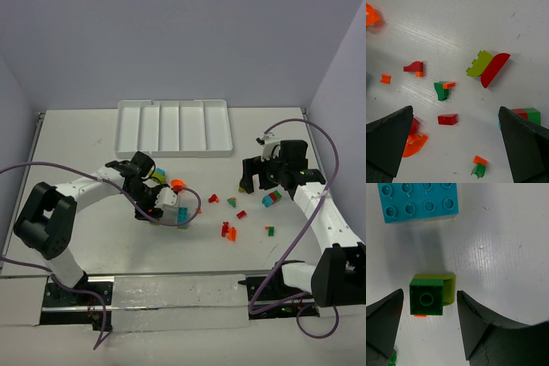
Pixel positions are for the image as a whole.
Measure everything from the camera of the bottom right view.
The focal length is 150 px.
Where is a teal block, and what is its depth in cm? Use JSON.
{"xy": [418, 200], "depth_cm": 12.1}
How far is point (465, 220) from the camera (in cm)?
16.2
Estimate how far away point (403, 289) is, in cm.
18.4
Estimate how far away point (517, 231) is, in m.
0.164
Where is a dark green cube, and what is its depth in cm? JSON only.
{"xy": [426, 297], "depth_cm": 14.2}
